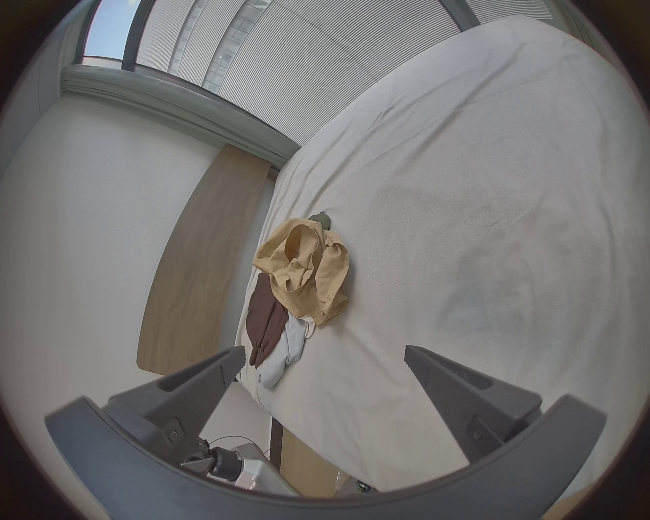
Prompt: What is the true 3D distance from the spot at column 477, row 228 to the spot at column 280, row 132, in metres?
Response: 1.344 m

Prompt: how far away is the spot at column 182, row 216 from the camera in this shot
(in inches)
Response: 31.3 in

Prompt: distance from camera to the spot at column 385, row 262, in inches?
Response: 12.9 in

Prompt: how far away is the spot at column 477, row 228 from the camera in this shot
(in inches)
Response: 8.2 in

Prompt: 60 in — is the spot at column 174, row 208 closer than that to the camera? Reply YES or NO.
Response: YES

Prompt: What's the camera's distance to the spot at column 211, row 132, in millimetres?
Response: 924 mm

